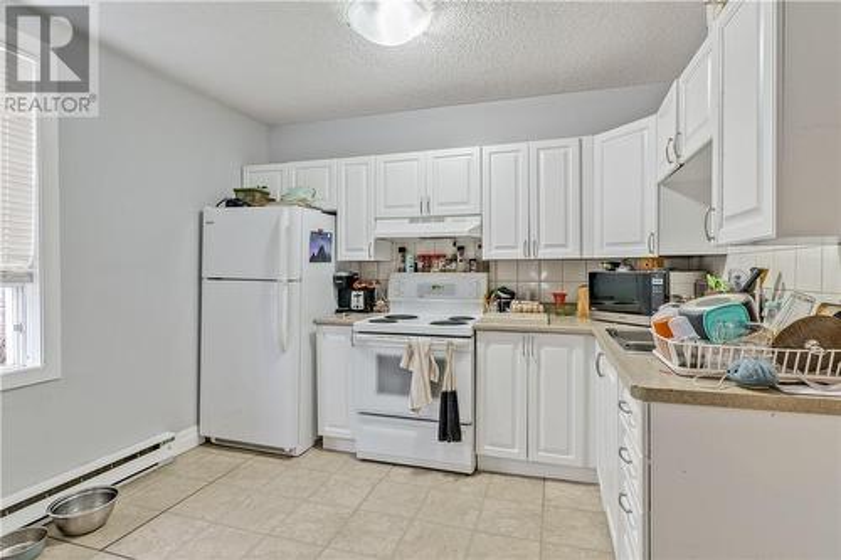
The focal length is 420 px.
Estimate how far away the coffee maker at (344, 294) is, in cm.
335.7
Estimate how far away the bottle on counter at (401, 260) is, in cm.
344.3
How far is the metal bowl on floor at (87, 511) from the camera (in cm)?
204.7
